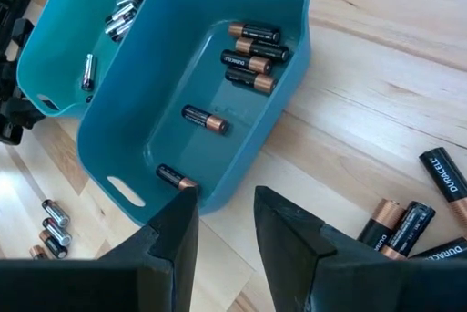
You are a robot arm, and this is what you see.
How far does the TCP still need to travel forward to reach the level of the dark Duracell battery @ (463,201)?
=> 54mm.
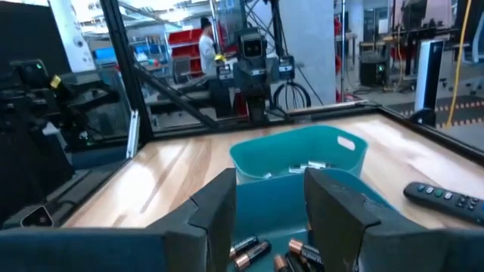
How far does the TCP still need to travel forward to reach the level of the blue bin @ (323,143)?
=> 335mm.
